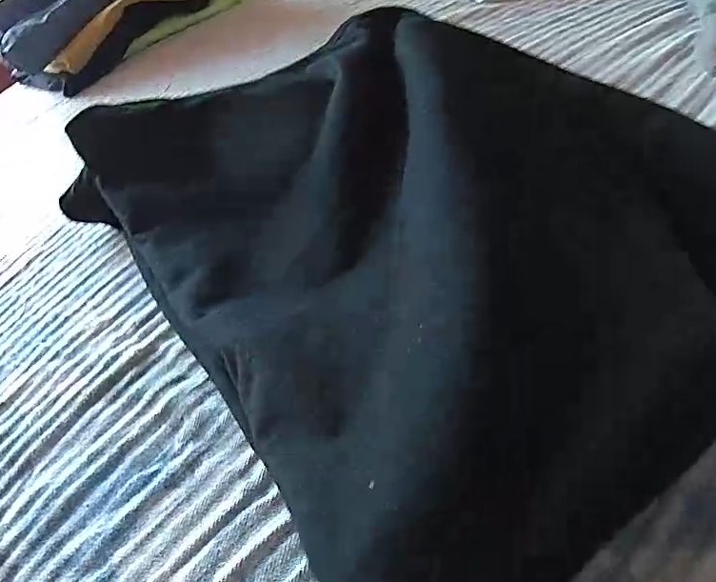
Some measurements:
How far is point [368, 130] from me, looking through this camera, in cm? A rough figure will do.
Around 22 centimeters.
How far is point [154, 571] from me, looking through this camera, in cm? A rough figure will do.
Around 15 centimeters.
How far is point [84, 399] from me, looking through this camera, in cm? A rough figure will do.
Around 21 centimeters.
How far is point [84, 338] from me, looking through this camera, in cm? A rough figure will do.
Around 23 centimeters.
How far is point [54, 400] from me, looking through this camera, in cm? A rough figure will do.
Around 21 centimeters.
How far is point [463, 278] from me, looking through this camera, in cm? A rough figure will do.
Around 13 centimeters.
